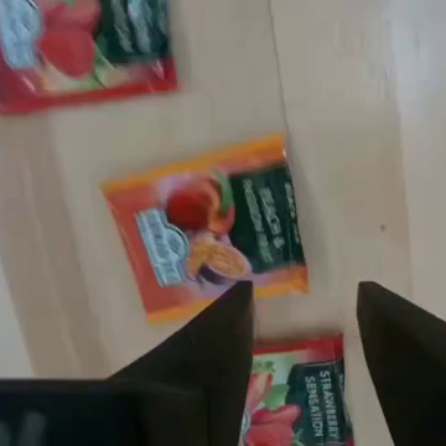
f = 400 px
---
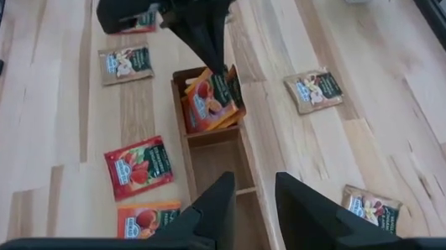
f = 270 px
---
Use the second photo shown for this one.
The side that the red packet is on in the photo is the left.
